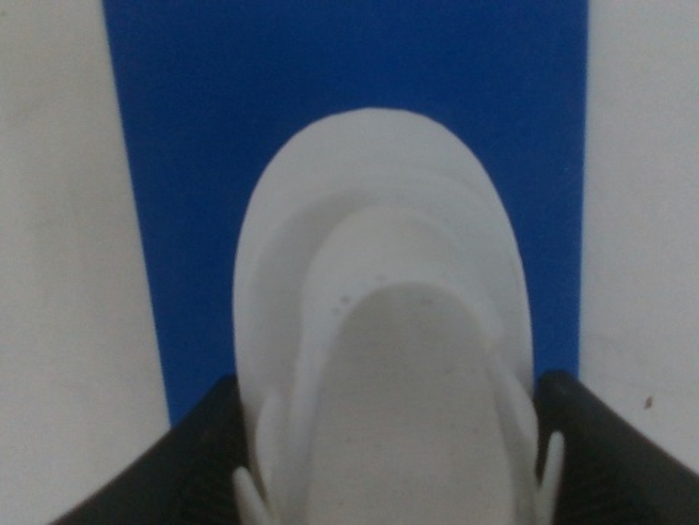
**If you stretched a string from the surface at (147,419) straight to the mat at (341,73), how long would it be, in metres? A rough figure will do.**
approximately 0.11 metres

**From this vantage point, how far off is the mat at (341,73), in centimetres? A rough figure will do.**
approximately 15 centimetres

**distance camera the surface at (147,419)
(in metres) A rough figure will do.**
approximately 0.18 metres

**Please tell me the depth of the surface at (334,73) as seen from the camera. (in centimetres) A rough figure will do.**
approximately 15 centimetres

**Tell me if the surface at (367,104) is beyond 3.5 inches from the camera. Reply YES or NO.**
YES

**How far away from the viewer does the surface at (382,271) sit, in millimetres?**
approximately 103 millimetres

